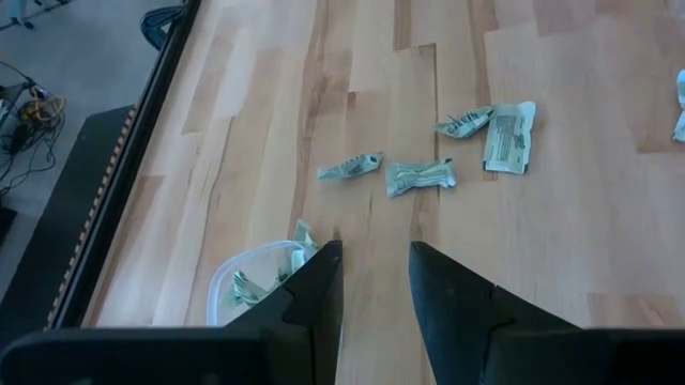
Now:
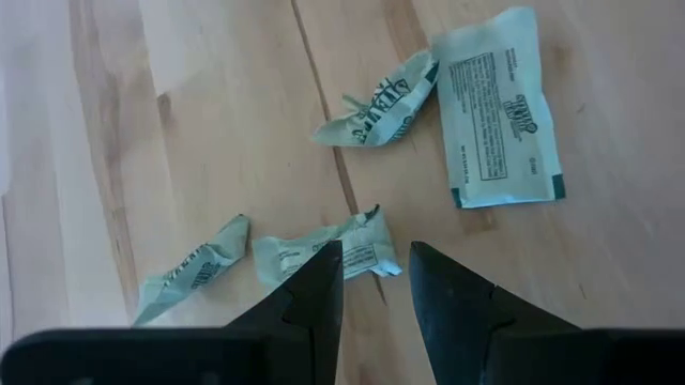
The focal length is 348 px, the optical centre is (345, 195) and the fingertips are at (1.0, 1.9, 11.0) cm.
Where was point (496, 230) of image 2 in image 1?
[496, 181]
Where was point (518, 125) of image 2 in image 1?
[517, 144]
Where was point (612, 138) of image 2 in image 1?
[551, 158]
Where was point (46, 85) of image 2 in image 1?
[282, 70]
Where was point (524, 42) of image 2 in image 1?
[529, 115]
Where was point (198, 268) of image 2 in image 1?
[353, 167]
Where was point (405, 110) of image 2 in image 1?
[473, 125]
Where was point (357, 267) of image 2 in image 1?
[435, 176]
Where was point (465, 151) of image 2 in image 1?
[493, 148]
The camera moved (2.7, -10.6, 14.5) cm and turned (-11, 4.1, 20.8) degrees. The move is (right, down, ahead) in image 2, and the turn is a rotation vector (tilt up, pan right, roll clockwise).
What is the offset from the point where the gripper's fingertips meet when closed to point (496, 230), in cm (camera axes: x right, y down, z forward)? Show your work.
In image 1: (496, 181)
Lens distortion: small
Corrected for the turn = (496, 181) rotated by (11, -4.1, -20.8) degrees = (446, 66)
Disparity in y = 66 − 230 = -164 px
Pixels from centre = 66 − 195 = -129 px
Depth = (focal length × move down − pixels from centre × move ahead) / disparity = (348 × (-10.6) − (-129) × 14.5) / (-164) = (-3688.8 − (-1870.5)) / (-164) = -1818.3 / (-164) = 11.1 cm
Right of the camera = (x − centre x) × depth / focal length = (496 − 345) × 11.1 / 348 = 4.8 cm
Down from the camera = (y − centre y) × depth / focal length = (230 − 195) × 11.1 / 348 = 1.1 cm
Offset = (right, down, depth) − fingertips = (4.8, 1.1, 11.1) − (1.0, 1.9, 11.0) = (3.8, -0.8, 0.1) cm
Between the fingers? maybe
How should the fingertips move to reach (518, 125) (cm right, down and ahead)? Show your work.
In image 1: (517, 144)
Lens distortion: small
Corrected for the turn = (517, 144) rotated by (11, -4.1, -20.8) degrees = (455, 20)
Disparity in y = 20 − 125 = -105 px
Pixels from centre = 20 − 195 = -175 px
Depth = (focal length × move down − pixels from centre × move ahead) / disparity = (348 × (-10.6) − (-175) × 14.5) / (-105) = (-3688.8 − (-2537.5)) / (-105) = -1151.3 / (-105) = 11.0 cm
Right of the camera = (x − centre x) × depth / focal length = (518 − 345) × 11.0 / 348 = 5.5 cm
Down from the camera = (y − centre y) × depth / focal length = (125 − 195) × 11.0 / 348 = -2.2 cm
Offset = (right, down, depth) − fingertips = (5.5, -2.2, 11.0) − (1.0, 1.9, 11.0) = (4.5, -4.1, 0.0) cm
Between the fingers? no
